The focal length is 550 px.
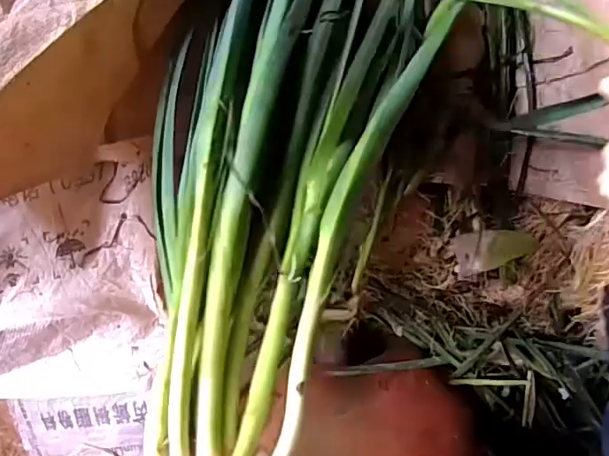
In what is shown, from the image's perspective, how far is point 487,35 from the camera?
1.598 ft

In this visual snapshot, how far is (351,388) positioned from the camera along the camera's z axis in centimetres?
75.4

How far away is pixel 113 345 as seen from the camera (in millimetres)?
503

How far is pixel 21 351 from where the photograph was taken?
49.7 cm

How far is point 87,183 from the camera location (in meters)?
0.515

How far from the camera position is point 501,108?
0.492m

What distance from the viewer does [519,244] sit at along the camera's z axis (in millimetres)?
500

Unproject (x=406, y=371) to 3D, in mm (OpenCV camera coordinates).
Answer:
(143, 202, 742)

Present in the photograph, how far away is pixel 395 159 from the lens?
0.539 metres

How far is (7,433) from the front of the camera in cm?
117.7

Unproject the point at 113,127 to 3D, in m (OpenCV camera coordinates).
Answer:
(-0.169, -0.092, 0.455)
